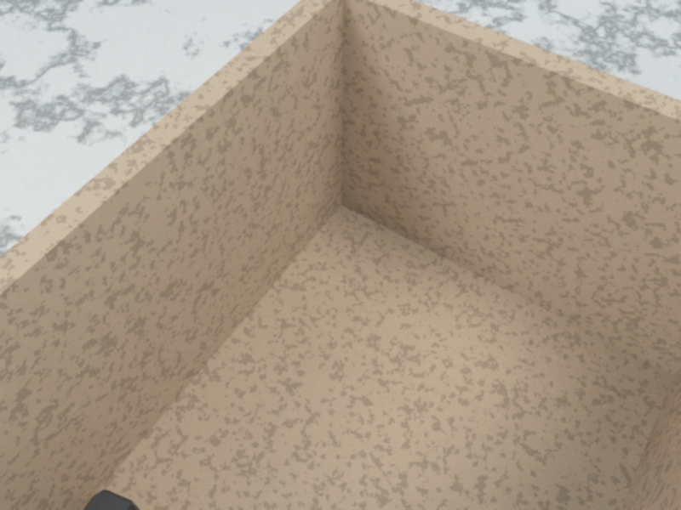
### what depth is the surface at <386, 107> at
35.5 centimeters

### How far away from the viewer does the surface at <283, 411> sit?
36.4 centimeters

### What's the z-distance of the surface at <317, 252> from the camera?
42.8 centimeters

